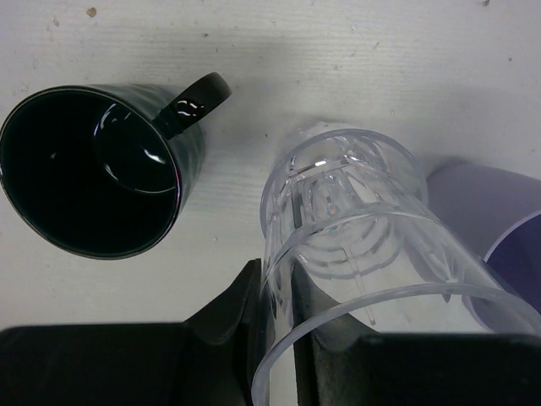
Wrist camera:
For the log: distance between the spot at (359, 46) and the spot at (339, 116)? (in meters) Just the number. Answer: 0.045
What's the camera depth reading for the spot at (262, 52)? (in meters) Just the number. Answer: 0.214
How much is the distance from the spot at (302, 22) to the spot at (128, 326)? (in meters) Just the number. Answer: 0.219
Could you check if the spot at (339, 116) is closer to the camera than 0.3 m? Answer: yep
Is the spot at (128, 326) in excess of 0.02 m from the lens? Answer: yep
